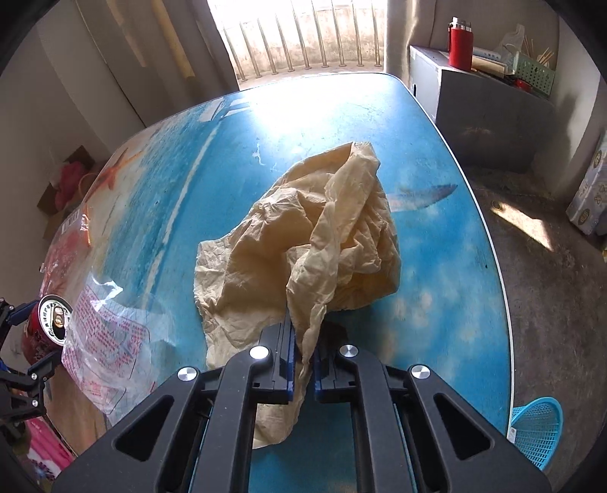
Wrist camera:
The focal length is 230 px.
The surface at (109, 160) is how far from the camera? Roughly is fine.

36 centimeters

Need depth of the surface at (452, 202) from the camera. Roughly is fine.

15 centimeters

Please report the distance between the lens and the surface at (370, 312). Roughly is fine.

12 centimeters

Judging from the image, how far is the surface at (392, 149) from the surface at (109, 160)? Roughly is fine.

54 centimeters

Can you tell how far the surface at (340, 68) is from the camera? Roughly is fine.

142 centimeters

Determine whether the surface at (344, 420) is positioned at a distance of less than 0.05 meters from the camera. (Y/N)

N

